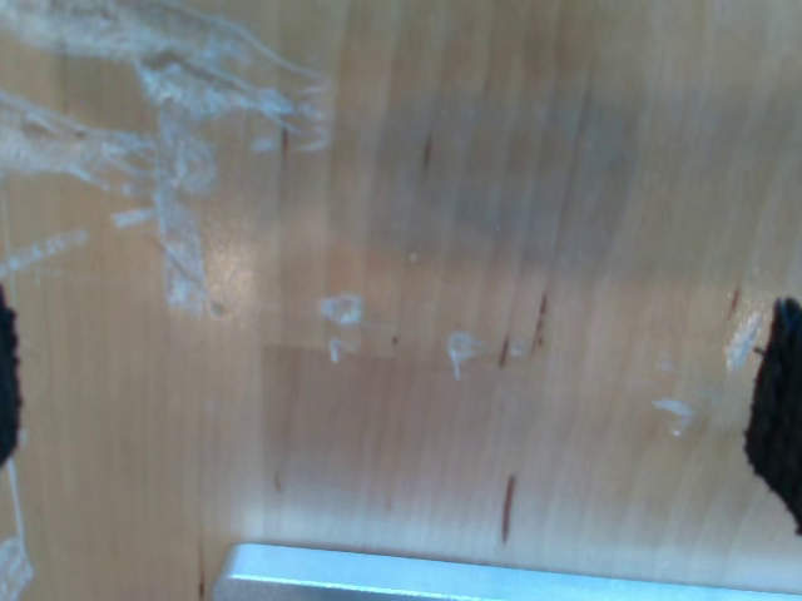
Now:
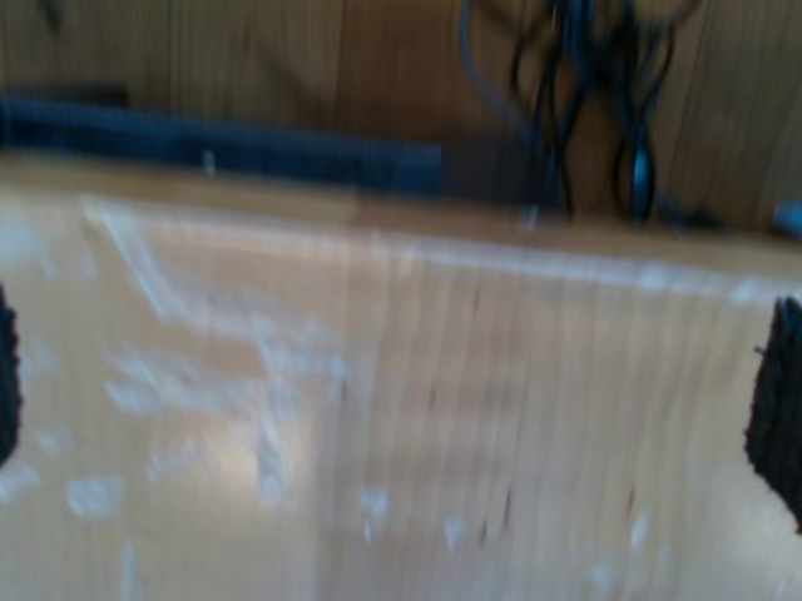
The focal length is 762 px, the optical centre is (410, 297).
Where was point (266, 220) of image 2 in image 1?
out of view
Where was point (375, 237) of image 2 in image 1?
out of view
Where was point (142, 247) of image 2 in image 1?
out of view
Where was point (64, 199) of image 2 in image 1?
out of view
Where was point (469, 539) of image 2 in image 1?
[482, 363]
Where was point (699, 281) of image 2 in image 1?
out of view
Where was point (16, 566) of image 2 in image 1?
out of view
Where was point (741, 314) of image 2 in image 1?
out of view
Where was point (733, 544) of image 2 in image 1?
out of view
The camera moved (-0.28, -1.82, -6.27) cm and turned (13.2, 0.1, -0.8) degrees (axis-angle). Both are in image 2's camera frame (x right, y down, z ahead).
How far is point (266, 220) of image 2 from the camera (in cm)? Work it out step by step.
Match in image 1: out of view, so can't triangulate
Estimated depth ≈ 15.8 cm
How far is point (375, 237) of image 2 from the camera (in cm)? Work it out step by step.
Match in image 1: out of view, so can't triangulate
Estimated depth ≈ 15.7 cm
